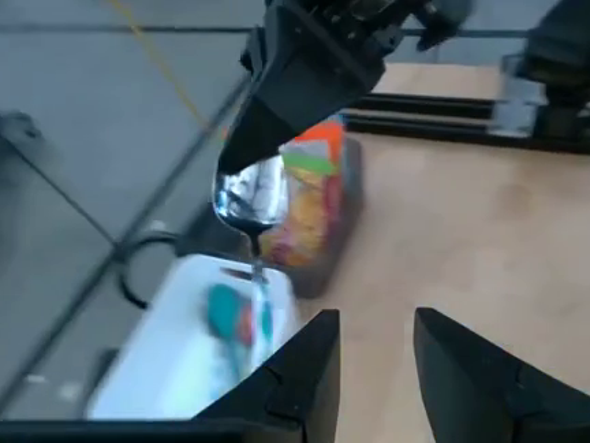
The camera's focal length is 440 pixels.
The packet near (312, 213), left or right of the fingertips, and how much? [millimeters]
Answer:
left by 33 mm
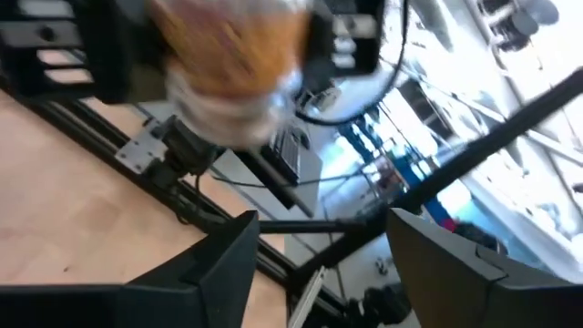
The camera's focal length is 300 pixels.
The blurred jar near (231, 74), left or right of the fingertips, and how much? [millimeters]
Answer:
left by 27 mm
